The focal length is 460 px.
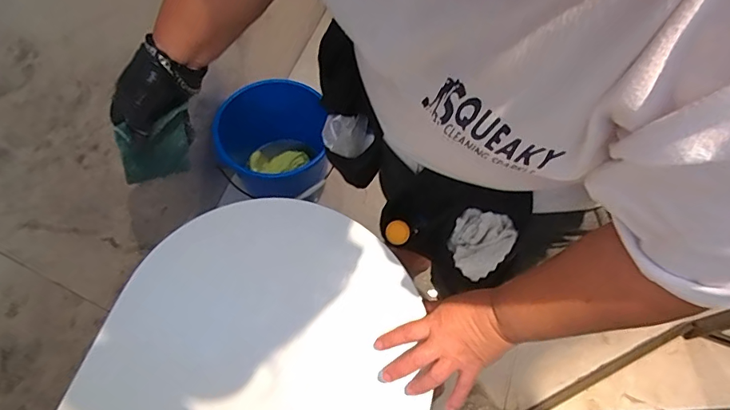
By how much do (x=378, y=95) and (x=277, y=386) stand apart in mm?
320

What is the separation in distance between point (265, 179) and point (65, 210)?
43.3cm

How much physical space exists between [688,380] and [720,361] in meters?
0.089

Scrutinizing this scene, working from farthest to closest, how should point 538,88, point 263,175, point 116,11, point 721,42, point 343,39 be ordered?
point 263,175 > point 116,11 > point 343,39 > point 538,88 > point 721,42

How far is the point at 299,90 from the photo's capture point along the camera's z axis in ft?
3.749

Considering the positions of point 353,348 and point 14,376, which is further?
point 14,376

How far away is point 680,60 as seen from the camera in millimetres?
193

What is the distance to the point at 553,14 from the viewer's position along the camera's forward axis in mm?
220

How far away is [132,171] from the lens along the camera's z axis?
51.4cm

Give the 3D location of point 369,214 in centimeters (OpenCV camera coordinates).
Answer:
(1.2, 2.6, 129.0)

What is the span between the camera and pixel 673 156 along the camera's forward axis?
202 mm

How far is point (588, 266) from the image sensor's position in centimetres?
37.4

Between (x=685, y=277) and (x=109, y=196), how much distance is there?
813 mm

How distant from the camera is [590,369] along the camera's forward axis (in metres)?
1.089

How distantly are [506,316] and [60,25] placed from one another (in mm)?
636

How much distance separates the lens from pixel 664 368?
3.803ft

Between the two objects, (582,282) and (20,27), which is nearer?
(582,282)

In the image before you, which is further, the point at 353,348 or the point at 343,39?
the point at 343,39

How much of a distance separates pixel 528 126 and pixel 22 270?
27.85 inches

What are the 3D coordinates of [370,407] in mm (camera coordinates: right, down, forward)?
(6, 217, 488)

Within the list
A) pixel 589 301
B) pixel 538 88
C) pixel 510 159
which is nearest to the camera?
pixel 538 88

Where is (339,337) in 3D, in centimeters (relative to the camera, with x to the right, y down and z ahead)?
(-2.7, 14.5, 49.6)

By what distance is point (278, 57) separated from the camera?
1455mm
